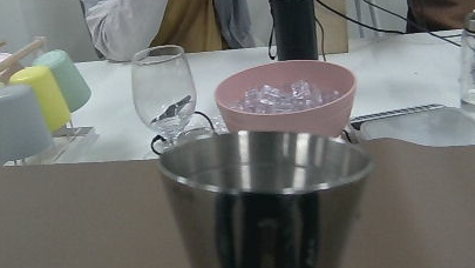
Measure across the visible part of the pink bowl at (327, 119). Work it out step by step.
Physical span ≈ 19.2 cm
Edges: (215, 92), (353, 99)
Span in pixels = √((353 - 215)² + (99 - 92)²) = 138 px
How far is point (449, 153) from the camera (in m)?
0.51
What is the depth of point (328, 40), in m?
1.12
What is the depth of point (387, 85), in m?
0.94
